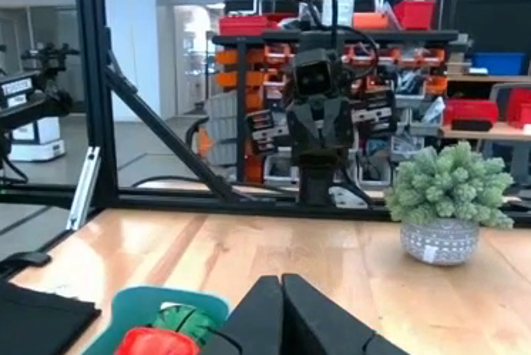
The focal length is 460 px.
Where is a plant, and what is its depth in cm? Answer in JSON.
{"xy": [453, 183], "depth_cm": 52.2}
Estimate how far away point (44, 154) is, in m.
3.963
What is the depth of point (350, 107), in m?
0.560
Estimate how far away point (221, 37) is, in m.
2.485
